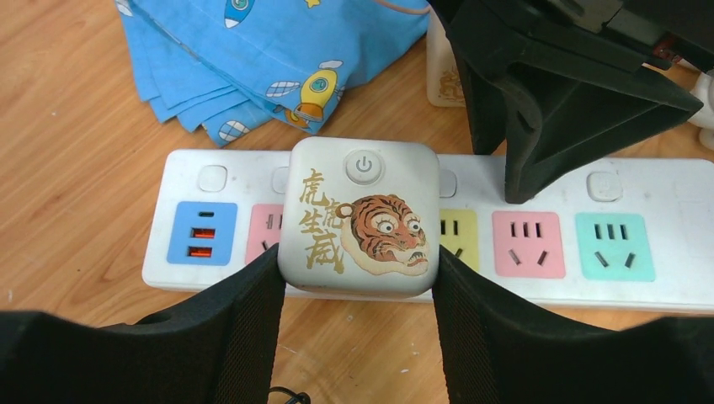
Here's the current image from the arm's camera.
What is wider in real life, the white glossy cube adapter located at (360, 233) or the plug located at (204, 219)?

white glossy cube adapter

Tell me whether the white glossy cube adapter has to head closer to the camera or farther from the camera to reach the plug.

farther

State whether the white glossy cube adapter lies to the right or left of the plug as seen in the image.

right

